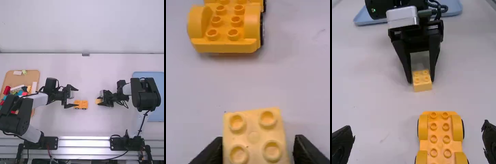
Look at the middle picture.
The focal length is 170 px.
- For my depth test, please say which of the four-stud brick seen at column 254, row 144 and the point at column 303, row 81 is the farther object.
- The point at column 303, row 81 sits farther back.
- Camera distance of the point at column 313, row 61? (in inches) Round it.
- Around 5 inches.
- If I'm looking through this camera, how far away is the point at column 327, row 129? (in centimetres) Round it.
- Roughly 10 centimetres from the viewpoint.
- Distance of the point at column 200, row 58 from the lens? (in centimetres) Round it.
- Somewhere near 15 centimetres.
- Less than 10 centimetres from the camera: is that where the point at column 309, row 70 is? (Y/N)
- N.
